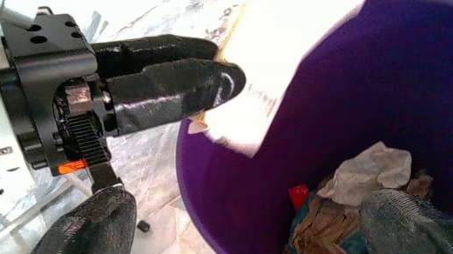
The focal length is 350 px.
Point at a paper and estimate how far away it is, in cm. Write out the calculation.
Position in the image: (381, 167)
Edge pixels: (323, 197), (410, 154)
Size in the image = sqrt((410 - 323)**2 + (197 - 154)**2) = 97 px
Physical size ~ 11.8 cm
Depth = focal length * physical size / size in the image = 350 * 11.8 / 97 = 42.6 cm
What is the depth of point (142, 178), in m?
1.030
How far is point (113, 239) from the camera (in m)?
0.082
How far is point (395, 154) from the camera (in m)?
0.436
